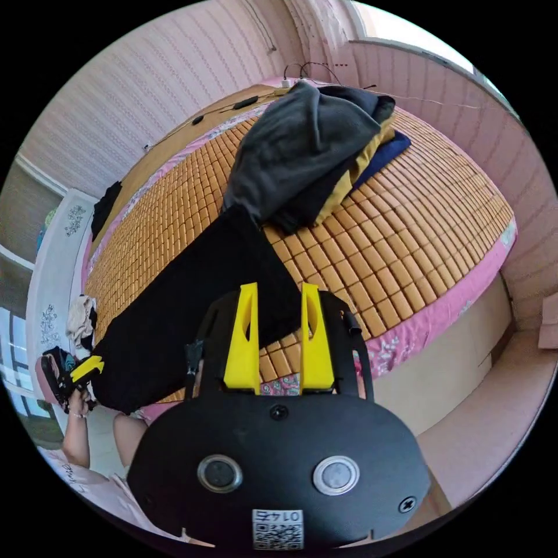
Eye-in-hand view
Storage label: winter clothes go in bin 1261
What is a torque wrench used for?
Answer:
It is used to tighten a bolt or nut to a set amount of turning force.
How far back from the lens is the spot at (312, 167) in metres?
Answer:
approx. 0.204 m
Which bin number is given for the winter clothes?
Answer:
The winter clothes go in bin 1261.
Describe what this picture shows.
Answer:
A fisheye view shows a black gripper with yellow fingers in front of a bed with a tan tiled mat, a pile of dark clothes and a flat piece of black fabric, with a person's arm at the lower left.
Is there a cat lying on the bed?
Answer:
No, there isn't.
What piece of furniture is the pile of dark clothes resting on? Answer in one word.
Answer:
Bed
